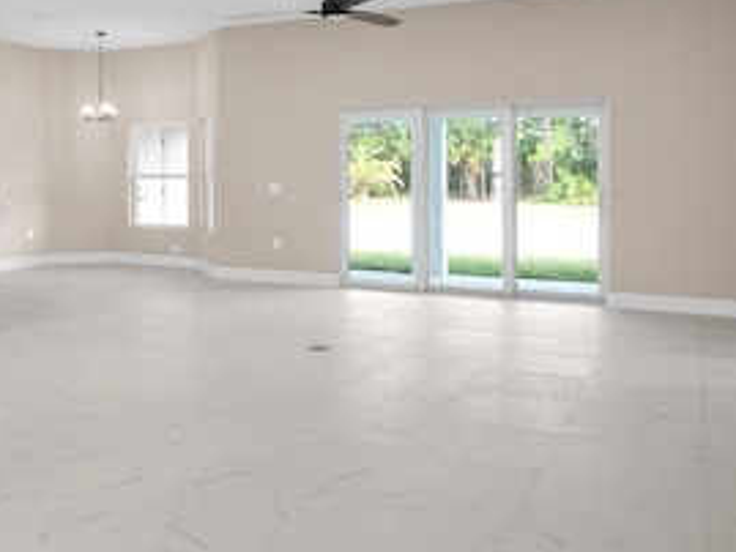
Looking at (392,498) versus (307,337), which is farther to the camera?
(307,337)

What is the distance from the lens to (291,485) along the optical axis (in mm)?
3447

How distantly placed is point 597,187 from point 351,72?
280cm

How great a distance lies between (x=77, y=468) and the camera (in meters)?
3.45

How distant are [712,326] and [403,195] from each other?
318 centimetres

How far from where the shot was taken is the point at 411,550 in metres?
2.95

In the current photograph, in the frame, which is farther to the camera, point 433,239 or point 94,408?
point 433,239

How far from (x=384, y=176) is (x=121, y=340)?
4.02 meters

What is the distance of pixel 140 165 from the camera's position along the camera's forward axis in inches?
438

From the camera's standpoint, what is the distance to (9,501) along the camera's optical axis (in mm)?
3071

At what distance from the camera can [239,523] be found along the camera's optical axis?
304cm

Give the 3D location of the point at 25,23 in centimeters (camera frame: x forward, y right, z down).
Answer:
(870, -397, -295)

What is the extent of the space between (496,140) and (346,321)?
277 cm

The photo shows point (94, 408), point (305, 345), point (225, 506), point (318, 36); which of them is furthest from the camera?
point (318, 36)

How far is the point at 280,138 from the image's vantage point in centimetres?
942

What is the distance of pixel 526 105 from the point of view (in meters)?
8.58

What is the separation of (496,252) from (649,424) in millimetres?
4537

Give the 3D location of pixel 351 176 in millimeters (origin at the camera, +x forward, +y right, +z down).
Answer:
(9292, -230, -1148)

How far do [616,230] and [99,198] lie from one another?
6793 mm

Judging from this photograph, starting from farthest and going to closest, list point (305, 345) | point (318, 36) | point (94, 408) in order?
point (318, 36) > point (305, 345) > point (94, 408)

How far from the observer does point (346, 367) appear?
219 inches

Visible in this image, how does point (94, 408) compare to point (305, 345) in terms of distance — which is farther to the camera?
point (305, 345)

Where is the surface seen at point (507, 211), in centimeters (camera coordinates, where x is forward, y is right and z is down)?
(877, 136, -69)
